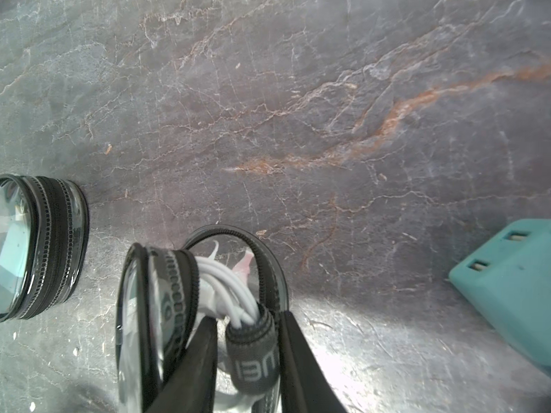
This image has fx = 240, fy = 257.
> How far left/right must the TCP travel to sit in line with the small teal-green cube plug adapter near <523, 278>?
right: 10.4 cm
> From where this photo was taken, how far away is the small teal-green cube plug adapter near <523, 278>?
8.8 cm
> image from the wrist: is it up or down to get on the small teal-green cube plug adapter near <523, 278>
up
